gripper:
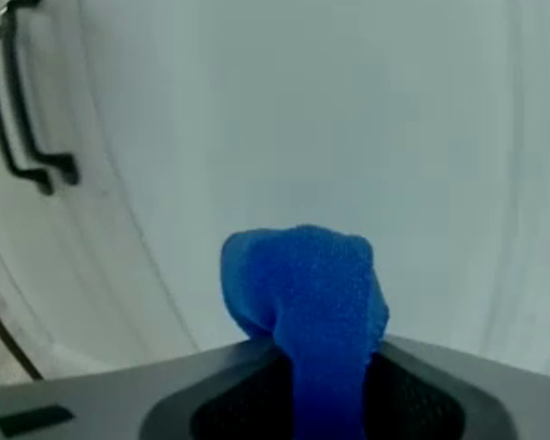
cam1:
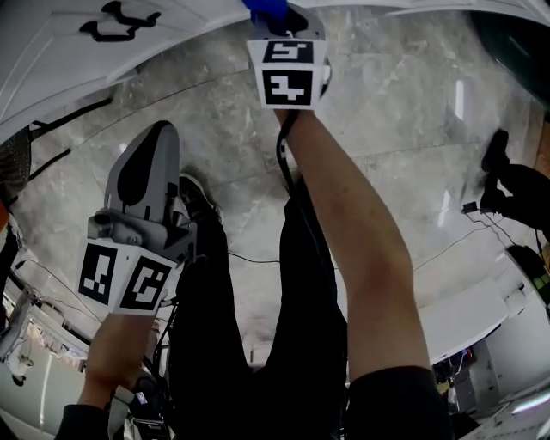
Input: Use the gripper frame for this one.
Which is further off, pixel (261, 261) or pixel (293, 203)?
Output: pixel (293, 203)
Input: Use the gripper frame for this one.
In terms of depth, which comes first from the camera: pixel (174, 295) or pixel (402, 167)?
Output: pixel (402, 167)
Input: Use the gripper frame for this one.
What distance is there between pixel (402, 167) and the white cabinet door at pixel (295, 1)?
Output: 0.079 meters
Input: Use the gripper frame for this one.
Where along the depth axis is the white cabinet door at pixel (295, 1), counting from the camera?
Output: 0.085 meters
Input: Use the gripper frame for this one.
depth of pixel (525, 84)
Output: 0.070 meters
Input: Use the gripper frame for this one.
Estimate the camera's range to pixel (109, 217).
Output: 0.171 meters
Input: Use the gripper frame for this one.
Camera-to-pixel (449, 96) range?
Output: 0.084 meters
